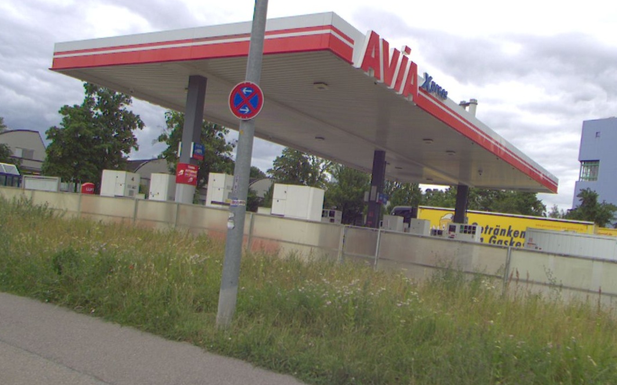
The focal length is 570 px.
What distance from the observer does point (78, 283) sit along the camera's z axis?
7503 millimetres

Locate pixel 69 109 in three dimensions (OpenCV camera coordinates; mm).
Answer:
(-22742, -7542, 57180)

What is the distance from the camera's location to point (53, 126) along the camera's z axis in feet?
186

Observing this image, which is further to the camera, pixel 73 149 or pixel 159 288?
pixel 73 149

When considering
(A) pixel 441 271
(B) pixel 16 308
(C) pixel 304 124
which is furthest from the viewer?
(C) pixel 304 124

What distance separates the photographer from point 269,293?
714 cm

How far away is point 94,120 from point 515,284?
57.9 metres

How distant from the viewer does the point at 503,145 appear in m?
22.7

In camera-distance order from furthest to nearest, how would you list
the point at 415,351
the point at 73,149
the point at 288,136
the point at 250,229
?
1. the point at 73,149
2. the point at 288,136
3. the point at 250,229
4. the point at 415,351

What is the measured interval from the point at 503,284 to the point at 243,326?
4.65m

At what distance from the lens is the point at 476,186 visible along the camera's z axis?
3413 centimetres

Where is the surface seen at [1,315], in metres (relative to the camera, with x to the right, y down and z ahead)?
(-3.42, 1.33, 6.51)

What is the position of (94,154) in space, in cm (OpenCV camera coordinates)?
(-2128, -348, 5910)

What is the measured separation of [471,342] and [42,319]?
471cm

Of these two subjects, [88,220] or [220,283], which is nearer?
[220,283]

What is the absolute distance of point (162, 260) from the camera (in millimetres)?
8252

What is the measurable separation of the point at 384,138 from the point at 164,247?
13.5 meters

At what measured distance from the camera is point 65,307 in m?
7.12

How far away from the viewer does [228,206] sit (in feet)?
49.1

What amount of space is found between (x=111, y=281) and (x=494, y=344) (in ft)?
16.0

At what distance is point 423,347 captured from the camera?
5.41m

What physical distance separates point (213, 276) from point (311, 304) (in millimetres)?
2154

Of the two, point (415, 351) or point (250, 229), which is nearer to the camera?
point (415, 351)
